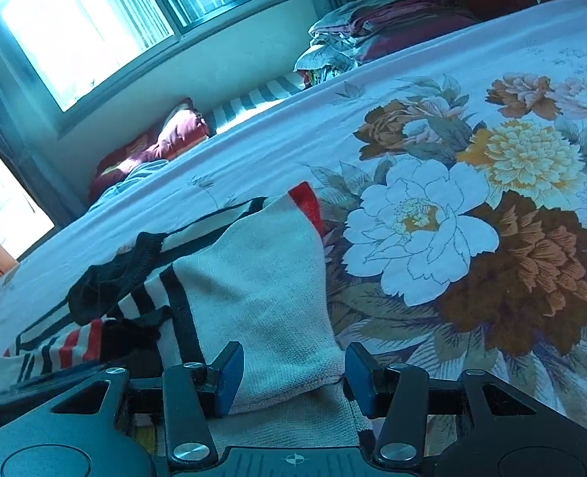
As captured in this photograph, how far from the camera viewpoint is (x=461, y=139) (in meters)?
0.300

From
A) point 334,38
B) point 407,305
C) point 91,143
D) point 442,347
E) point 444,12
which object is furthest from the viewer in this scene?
point 91,143

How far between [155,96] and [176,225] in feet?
5.318

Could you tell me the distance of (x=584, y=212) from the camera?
189 mm

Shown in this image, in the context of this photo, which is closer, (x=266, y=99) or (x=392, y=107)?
(x=392, y=107)

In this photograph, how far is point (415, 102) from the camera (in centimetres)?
37.9

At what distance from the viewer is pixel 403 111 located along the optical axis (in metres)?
0.374

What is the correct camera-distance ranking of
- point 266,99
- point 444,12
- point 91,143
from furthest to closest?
point 91,143, point 266,99, point 444,12

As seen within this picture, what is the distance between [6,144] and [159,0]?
113.2cm

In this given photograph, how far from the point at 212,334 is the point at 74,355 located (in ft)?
0.553

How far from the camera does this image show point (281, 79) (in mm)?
1689

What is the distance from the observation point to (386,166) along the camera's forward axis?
0.320m

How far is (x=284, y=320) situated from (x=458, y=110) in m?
0.289

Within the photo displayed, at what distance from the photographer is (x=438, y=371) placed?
17.0cm

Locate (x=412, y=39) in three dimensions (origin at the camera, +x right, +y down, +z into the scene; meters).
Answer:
(0.323, -0.553, 0.821)

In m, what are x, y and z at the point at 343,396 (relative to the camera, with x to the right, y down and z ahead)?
(0.027, 0.084, 0.174)

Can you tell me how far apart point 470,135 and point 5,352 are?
647 millimetres

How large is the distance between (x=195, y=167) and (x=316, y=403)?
1.316ft

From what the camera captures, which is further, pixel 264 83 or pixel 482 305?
pixel 264 83

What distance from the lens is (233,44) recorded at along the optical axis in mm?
1649

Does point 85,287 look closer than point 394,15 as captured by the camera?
Yes

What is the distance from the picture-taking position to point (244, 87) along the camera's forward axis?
5.834 ft

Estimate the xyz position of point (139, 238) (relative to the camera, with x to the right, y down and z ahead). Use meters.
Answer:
(-0.181, -0.003, 0.389)
